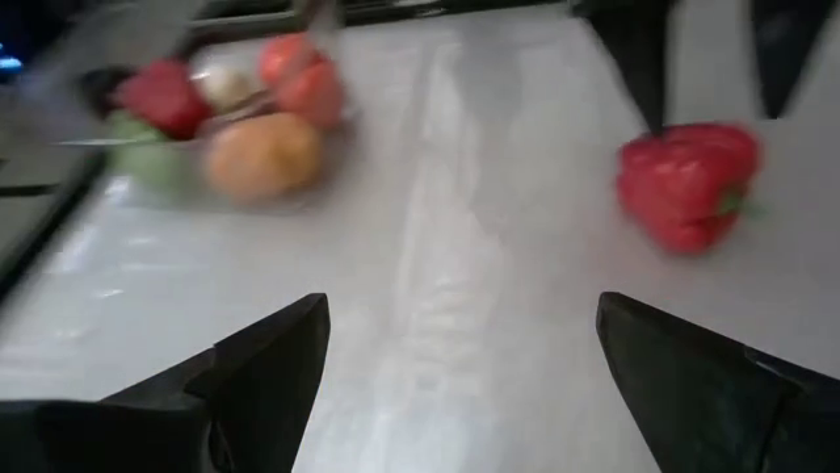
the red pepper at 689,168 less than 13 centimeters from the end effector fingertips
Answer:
no
